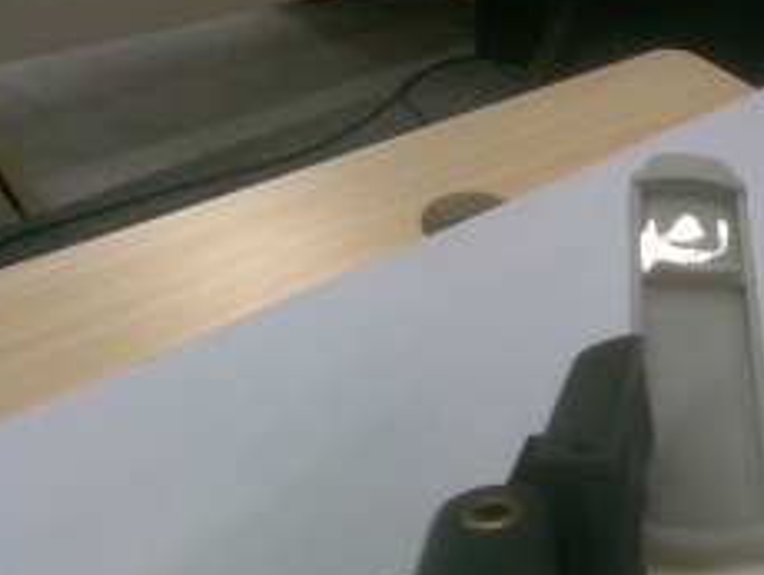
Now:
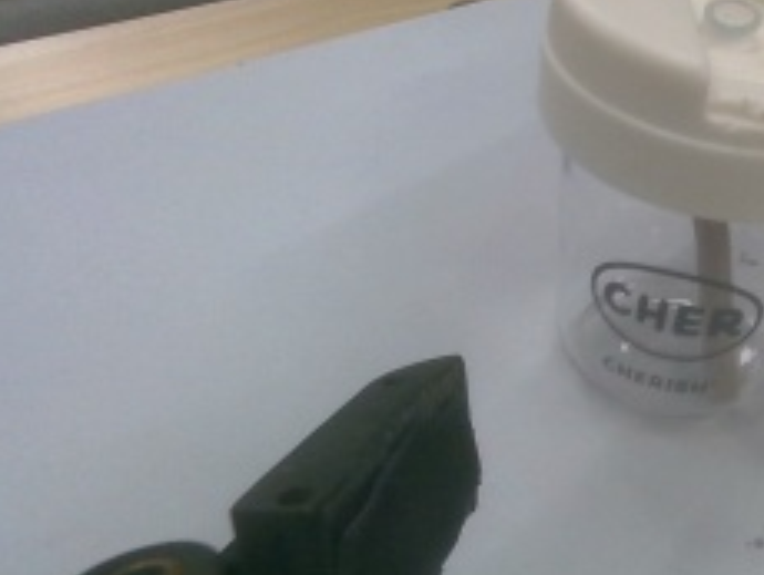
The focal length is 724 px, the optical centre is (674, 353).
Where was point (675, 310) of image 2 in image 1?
out of view
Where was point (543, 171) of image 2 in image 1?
hidden
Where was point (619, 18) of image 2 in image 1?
out of view
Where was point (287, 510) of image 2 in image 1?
on the gripper
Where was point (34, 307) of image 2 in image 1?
out of view
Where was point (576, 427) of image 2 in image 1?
out of view
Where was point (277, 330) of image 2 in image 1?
out of view
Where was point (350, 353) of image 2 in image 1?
out of view
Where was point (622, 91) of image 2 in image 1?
out of view
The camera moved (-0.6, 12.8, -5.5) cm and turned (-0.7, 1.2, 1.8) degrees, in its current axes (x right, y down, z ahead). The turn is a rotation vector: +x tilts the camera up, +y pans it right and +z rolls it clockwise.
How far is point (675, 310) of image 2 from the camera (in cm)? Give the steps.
Match in image 1: out of view, so can't triangulate
Depth ~ 17.5 cm
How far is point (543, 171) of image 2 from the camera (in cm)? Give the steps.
Match in image 1: hidden, so can't triangulate
Depth ~ 29.1 cm
